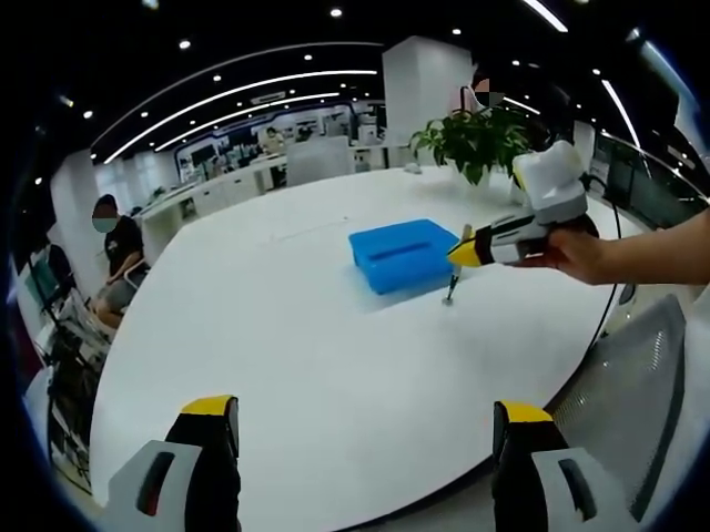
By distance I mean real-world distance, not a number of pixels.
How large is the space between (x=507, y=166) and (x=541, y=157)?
581 millimetres

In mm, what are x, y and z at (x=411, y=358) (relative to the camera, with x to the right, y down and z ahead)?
(53, 88, 268)

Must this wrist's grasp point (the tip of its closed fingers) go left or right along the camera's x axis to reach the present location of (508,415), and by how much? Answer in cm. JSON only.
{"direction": "right", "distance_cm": 5.9}

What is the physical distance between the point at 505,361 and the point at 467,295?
12.8 centimetres

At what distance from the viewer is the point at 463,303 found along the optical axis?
1.085 ft

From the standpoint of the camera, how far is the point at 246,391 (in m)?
0.241

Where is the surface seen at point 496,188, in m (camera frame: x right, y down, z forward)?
(0.536, -0.397, 0.803)

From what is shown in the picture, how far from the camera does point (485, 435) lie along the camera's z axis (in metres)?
0.179

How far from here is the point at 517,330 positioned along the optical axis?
27.6 centimetres

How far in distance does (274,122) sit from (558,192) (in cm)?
516.4

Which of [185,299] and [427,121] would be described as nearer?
[185,299]

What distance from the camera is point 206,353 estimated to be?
28.9cm

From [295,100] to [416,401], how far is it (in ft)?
17.403

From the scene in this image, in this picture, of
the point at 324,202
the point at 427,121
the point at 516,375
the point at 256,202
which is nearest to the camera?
the point at 516,375

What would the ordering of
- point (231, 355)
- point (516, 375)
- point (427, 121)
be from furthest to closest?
point (427, 121)
point (231, 355)
point (516, 375)

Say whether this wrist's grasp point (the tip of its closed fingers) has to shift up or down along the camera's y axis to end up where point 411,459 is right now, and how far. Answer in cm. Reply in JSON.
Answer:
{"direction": "down", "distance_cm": 10.7}

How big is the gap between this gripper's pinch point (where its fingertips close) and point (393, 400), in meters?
0.132

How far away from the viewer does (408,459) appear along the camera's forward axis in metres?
0.174

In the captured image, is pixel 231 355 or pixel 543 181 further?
pixel 231 355

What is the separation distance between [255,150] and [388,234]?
4779 millimetres

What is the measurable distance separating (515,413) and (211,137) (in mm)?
5432

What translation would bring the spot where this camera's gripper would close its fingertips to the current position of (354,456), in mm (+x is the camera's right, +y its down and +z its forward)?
(-15, 106, 66)

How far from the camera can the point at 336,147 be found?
136.3 cm

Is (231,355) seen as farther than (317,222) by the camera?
No

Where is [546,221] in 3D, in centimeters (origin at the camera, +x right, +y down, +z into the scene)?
(17.5, -6.2, 17.2)

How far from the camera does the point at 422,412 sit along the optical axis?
212 millimetres

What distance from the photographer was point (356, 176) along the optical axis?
1013 mm
